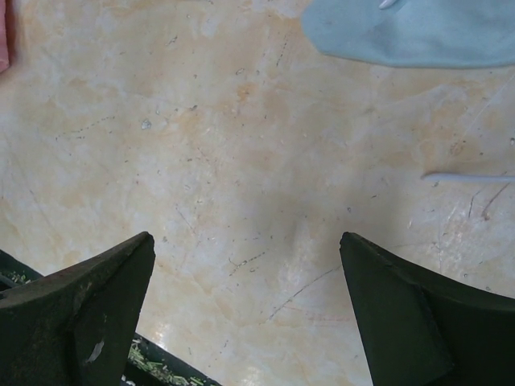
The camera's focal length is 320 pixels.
Do you know how far the fingertips are from the light-blue cloth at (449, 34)?
A: 15.3 cm
B: 31.3 cm
A
